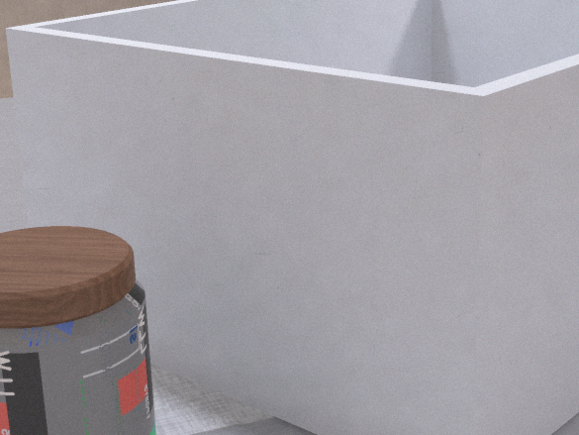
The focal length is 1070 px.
Relative to the camera, the jar at 46,348 sits at a depth of 0.404 m.
Relative to the camera, the spot at pixel 294,419 sits at a depth of 0.505 m.
Relative to the camera, the spot at pixel 214,116 sits at a depth of 0.487 m.
Relative to the camera, the spot at pixel 330,148 sits at a depth of 0.445 m.
